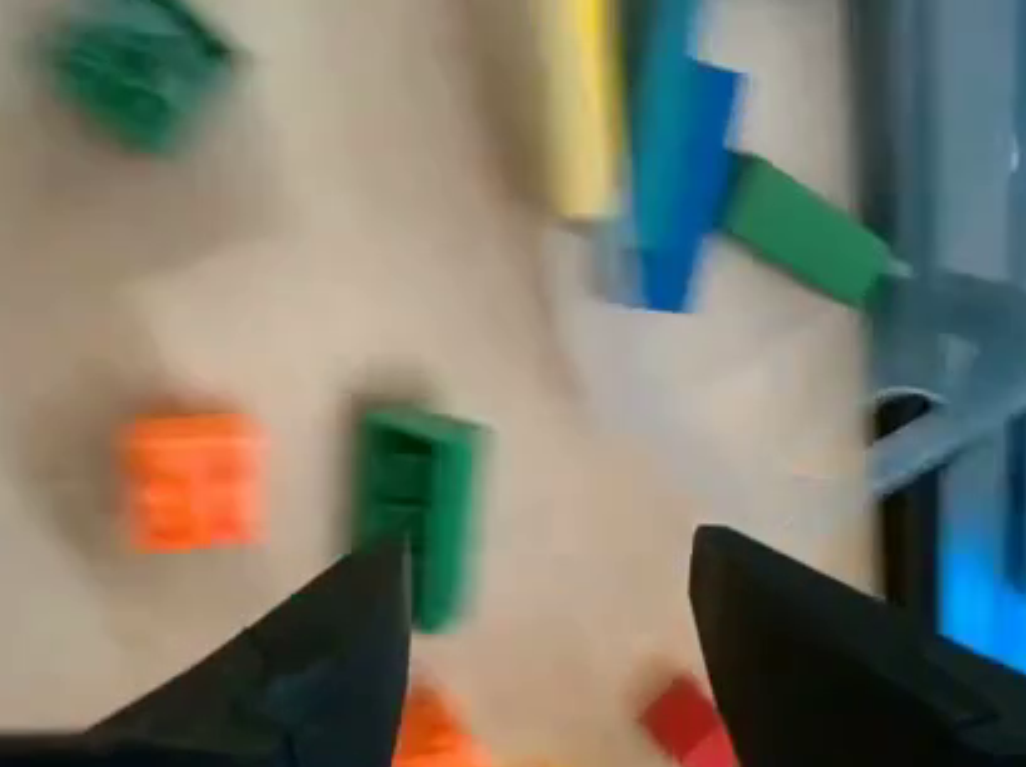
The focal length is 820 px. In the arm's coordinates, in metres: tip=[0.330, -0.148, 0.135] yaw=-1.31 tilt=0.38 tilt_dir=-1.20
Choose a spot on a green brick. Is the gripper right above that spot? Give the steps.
Green brick: pixel (420, 505)
Going straight down, the gripper lands at: (322, 361)
Error right in the image ≈ 0.023 m
Error up in the image ≈ -0.039 m
Image right, in the arm's axes = (cos(yaw), sin(yaw)) = (cos(-1.31), sin(-1.31)) = (0.258, -0.966)
Image up, in the arm's axes = (-sin(yaw), cos(yaw)) = (0.966, 0.258)
Move = error right · image right + error up · image up = 0.023 · (0.258, -0.966) + (-0.039) · (0.966, 0.258) = (-0.032, -0.032) m
Goal = tip + move = (0.330, -0.148) + (-0.032, -0.032) = (0.298, -0.180) m
Distance to move = √((-0.032)² + (-0.032)²) = 0.045 m
Lined up (within 0.02 m)? 0.045 ≥ 0.02, so no
